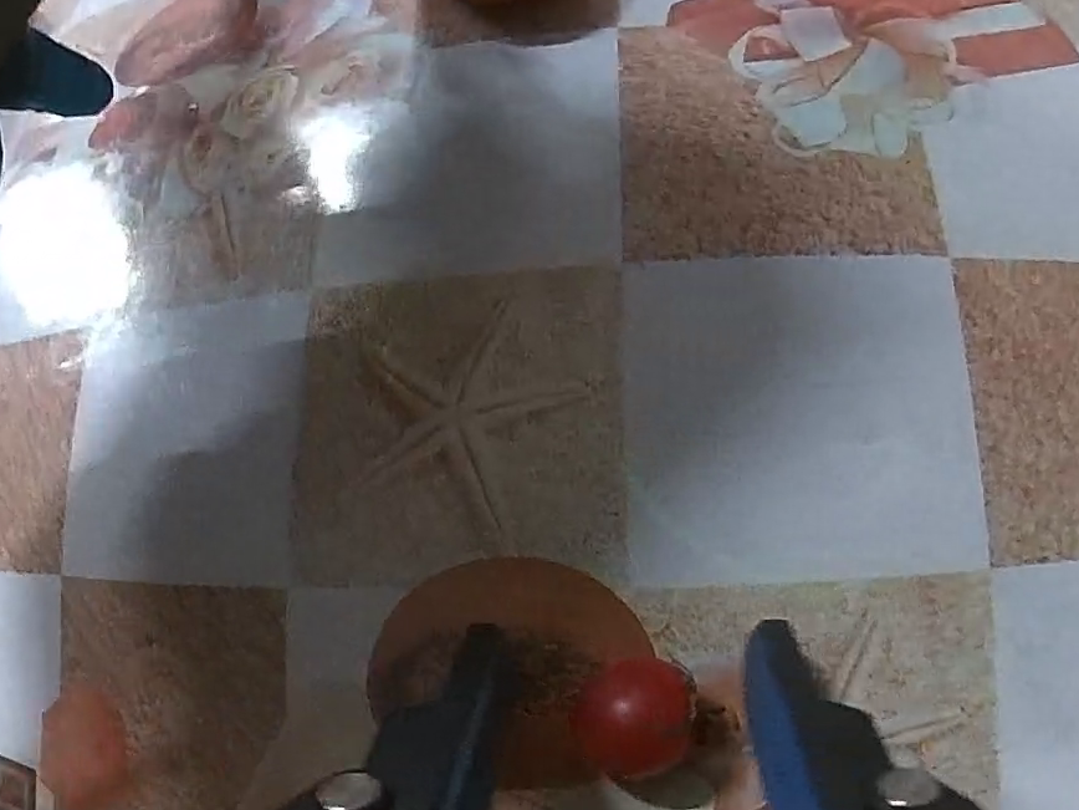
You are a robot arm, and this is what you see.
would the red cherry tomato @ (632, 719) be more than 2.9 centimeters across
no
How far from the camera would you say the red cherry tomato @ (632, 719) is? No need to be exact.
Approximately 4 inches.
